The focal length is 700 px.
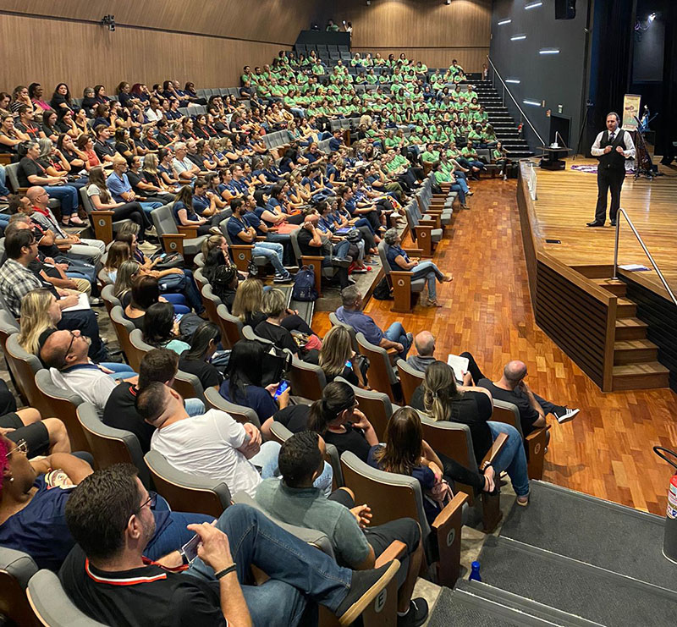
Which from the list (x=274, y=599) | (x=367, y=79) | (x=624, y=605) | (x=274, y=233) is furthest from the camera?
(x=367, y=79)

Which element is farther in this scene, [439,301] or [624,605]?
[439,301]

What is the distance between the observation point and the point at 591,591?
229 centimetres

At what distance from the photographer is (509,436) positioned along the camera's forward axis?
2.87 m

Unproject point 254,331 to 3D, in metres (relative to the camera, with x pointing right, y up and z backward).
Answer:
(-0.42, -0.09, -3.52)

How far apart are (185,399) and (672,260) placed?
14.1ft

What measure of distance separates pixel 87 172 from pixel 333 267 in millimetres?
2505

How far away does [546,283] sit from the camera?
5.46 meters

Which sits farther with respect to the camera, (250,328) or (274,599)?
(250,328)

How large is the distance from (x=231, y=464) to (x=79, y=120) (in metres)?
6.28

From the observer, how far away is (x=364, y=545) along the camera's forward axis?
1730 mm

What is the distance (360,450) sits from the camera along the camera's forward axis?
7.86 ft

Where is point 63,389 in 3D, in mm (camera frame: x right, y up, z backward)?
(-973, -270, -2486)

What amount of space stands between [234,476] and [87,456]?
49 cm

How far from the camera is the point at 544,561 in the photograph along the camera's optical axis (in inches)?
96.6

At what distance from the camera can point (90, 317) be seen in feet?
11.0

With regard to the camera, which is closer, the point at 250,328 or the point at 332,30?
the point at 250,328

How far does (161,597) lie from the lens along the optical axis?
130 cm

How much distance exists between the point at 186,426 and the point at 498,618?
103cm

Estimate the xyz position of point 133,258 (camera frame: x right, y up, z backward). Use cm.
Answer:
(-132, 35, -453)

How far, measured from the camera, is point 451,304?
6.11 meters

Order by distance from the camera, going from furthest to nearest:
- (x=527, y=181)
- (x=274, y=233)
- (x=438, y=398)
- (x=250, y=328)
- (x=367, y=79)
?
(x=367, y=79)
(x=527, y=181)
(x=274, y=233)
(x=250, y=328)
(x=438, y=398)

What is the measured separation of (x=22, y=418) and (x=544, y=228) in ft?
18.0
